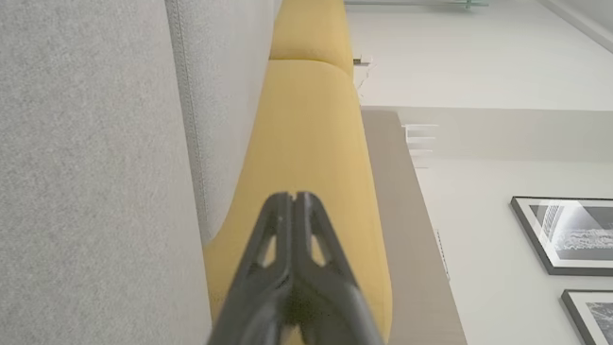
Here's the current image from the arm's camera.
Query: what depth is the surface at (468, 70) at
I need it in m. Roughly is fine. Leave out the unit.
Result: 2.5
Query: What is the depth value of the surface at (281, 149), in m? Roughly is fine. Leave out the unit.
Result: 1.2
Query: Measure how far the surface at (270, 111) and the surface at (550, 68) are from each other. I need it in m. Roughly is fine. Leave out the unit.
Result: 1.9
Query: Relative to the surface at (530, 208), how far back does the surface at (551, 82) sit, in m? Roughly is fine. Leave out the unit.
Result: 0.4
Query: Identify the one closer to the camera: the surface at (270, 111) or the surface at (550, 68).
Result: surface at (270, 111)
Query: Tell me how far into the scene the surface at (430, 90) sits, measured from the camera. I need it in m. Roughly is fine. Leave out the unit.
Result: 2.3
Query: how far is the surface at (551, 82) from the surface at (430, 90) in real life
I need it in m. Roughly is fine. Leave out the unit.
Result: 0.6
